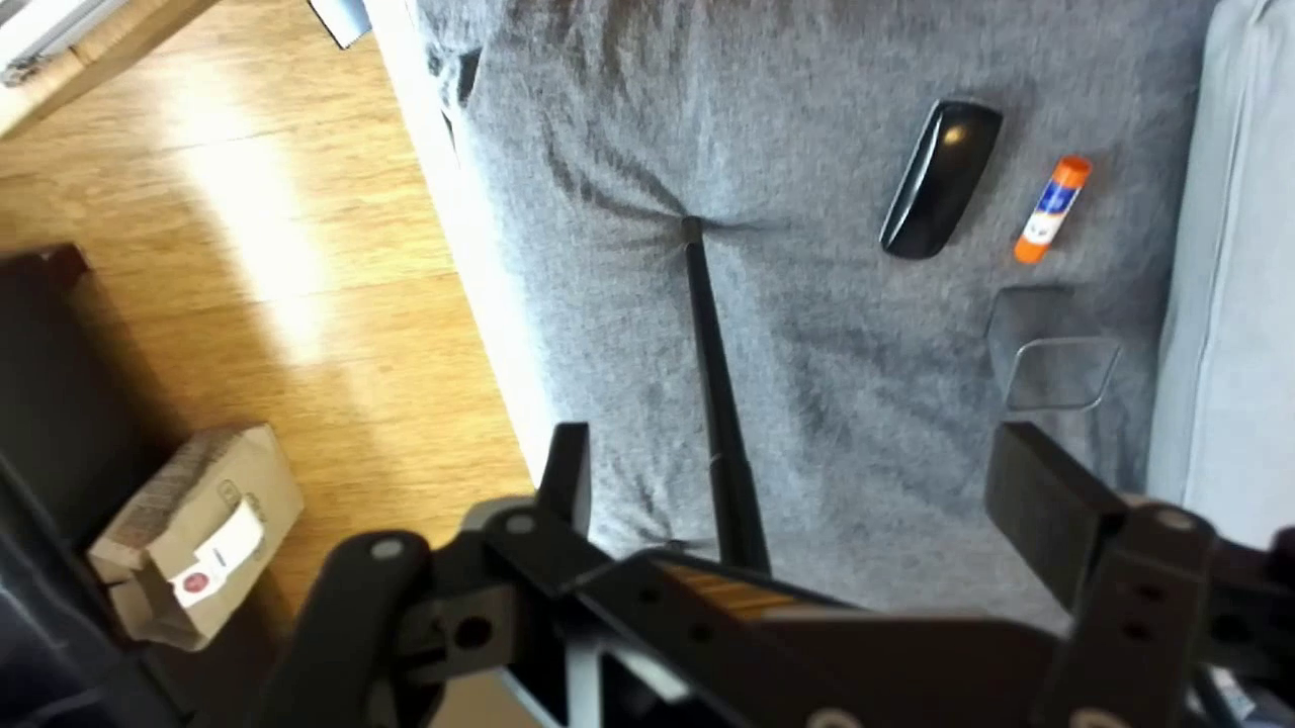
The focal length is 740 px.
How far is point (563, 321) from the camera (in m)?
0.826
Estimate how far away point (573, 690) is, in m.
0.099
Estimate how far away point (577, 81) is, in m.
0.712
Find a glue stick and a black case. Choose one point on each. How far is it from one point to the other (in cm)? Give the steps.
Glue stick: at (1052, 209), depth ≈ 70.0 cm
Black case: at (940, 178), depth ≈ 68.2 cm
Offset in the image plane ≈ 11.6 cm
Depth offset = 70.0 − 68.2 = 1.8 cm
Distance = √(offset in the image plane² + depth offset²) = √(11.6² + 1.8²) = 11.7 cm
